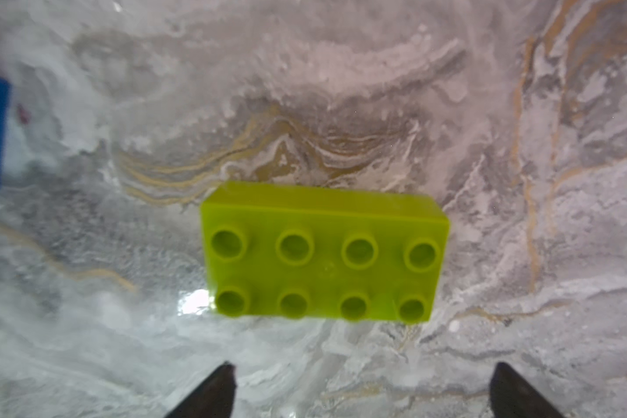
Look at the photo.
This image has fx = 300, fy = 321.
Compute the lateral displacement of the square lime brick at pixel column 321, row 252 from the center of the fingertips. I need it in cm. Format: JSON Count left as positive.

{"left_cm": 1.1}

